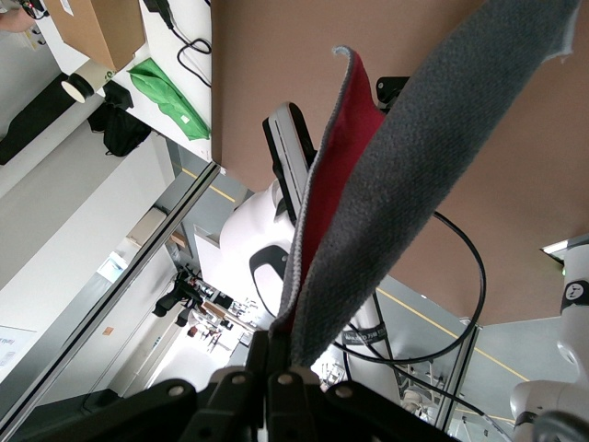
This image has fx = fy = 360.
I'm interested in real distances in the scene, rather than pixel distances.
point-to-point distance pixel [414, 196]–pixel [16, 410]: 122.8 cm
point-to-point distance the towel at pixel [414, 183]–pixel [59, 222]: 257.0 cm
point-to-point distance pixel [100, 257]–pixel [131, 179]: 73.2 cm
